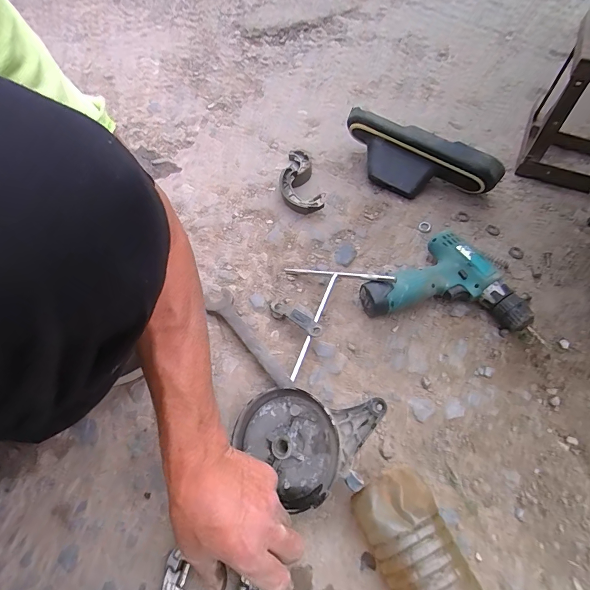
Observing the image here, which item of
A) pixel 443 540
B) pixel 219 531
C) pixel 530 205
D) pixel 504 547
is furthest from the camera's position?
pixel 530 205

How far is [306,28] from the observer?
1266 millimetres

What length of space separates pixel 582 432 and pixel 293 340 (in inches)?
15.58

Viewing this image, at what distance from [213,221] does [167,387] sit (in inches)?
16.09

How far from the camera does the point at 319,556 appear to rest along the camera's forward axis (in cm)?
38.1

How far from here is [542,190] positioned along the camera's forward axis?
77.1 cm

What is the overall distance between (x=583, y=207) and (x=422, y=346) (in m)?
0.519

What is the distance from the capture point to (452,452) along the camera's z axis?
449mm

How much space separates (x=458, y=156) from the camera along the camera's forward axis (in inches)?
26.73

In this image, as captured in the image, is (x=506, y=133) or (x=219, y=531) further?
(x=506, y=133)

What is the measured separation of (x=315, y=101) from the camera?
0.913 m

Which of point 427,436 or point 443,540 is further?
point 427,436

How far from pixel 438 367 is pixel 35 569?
0.510m

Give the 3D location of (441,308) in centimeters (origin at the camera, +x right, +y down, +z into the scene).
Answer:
(23.0, 2.1, 57.1)

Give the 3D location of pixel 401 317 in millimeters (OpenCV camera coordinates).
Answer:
(165, 35, 564)

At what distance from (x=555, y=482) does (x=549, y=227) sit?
463 millimetres

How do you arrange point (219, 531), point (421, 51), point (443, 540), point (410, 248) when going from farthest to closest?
point (421, 51)
point (410, 248)
point (443, 540)
point (219, 531)

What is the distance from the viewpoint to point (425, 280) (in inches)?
21.06

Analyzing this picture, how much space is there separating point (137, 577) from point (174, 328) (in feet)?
0.853

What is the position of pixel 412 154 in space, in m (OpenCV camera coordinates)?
(0.221, -0.264, 0.687)

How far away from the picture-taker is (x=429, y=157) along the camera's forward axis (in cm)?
69.5

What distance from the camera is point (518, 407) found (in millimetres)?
482
